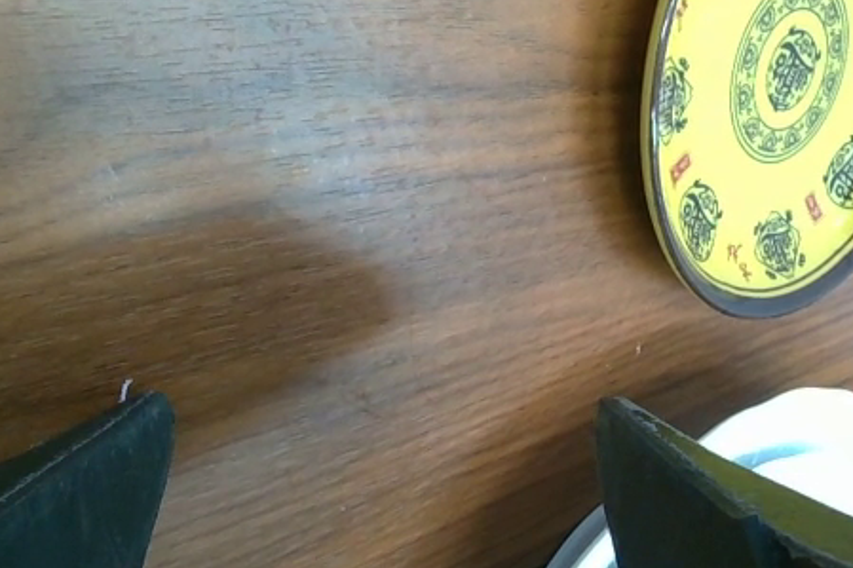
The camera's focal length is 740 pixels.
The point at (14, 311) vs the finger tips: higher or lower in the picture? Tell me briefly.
The point at (14, 311) is higher in the picture.
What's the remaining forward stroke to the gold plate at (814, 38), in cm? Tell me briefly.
About 12.2 centimeters.
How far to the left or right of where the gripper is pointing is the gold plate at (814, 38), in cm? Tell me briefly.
12.7 centimeters to the right, roughly.
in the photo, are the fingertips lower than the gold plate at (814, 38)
Yes.
